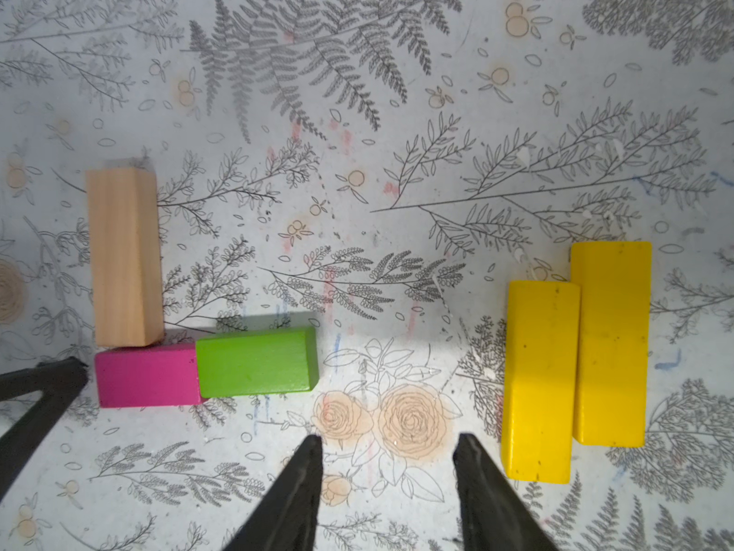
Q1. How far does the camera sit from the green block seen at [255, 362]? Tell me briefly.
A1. I'd say 166 millimetres.

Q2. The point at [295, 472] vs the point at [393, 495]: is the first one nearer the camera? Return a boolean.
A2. true

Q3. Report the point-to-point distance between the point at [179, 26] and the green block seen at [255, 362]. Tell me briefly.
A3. The distance is about 181 millimetres.

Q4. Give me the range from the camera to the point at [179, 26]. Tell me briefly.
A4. 183 millimetres from the camera.

